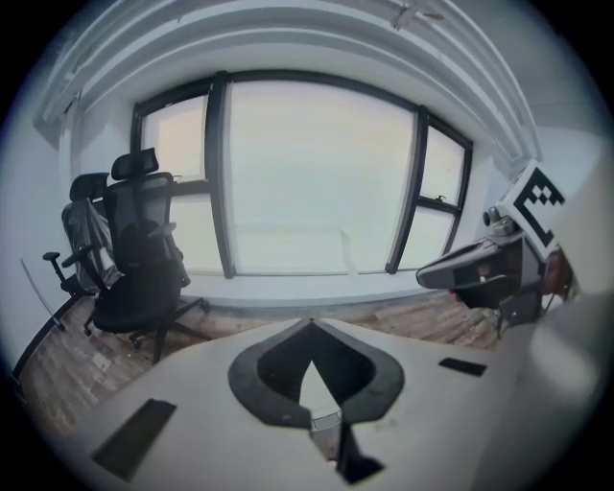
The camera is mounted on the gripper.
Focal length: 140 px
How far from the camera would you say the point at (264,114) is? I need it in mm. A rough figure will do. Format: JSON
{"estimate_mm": 829}
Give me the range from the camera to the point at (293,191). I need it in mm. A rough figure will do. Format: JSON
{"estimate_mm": 1103}
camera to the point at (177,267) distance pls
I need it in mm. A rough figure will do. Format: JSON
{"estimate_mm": 607}
